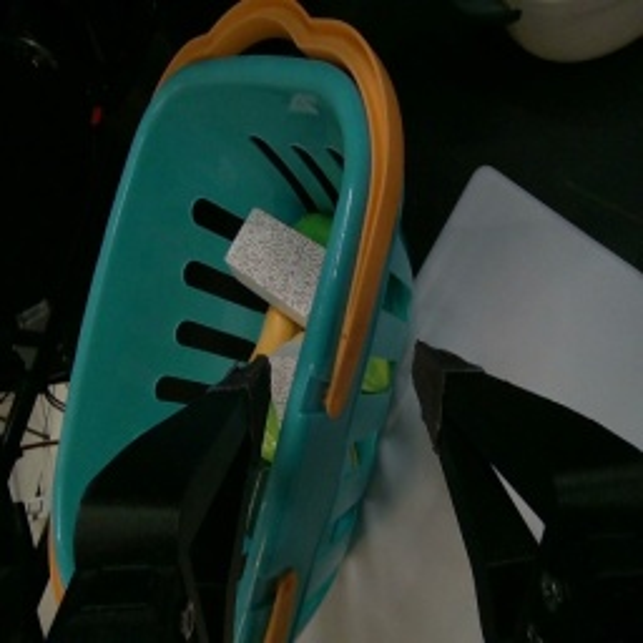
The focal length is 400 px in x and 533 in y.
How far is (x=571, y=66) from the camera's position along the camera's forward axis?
0.22m

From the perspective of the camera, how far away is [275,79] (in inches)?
6.25

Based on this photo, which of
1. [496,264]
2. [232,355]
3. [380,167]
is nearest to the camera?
[380,167]

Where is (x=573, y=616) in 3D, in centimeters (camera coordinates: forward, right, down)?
(6.7, 4.4, 3.8)

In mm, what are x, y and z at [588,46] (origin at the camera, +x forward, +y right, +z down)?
(194, 134, -103)

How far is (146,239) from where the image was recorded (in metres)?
0.23

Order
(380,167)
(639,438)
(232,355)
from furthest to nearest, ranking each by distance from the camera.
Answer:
(232,355)
(639,438)
(380,167)

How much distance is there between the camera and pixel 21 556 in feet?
1.81

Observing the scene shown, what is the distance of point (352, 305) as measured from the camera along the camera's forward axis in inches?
5.15

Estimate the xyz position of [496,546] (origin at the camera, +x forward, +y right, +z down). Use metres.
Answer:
(0.103, 0.046, 0.044)

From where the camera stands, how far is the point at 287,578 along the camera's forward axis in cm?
14.1

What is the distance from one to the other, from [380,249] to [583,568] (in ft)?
0.28

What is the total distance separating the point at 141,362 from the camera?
24.9 centimetres

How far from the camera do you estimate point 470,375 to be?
11.3 centimetres

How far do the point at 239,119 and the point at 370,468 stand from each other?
16.8cm

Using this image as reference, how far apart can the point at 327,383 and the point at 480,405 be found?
0.05 metres

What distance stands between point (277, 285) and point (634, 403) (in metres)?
0.18

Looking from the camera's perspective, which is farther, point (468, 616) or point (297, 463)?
point (468, 616)

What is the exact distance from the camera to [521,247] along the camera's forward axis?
0.720ft

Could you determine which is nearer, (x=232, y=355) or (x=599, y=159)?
(x=599, y=159)

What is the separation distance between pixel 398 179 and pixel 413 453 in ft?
0.49

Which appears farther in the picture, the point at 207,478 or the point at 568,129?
the point at 568,129
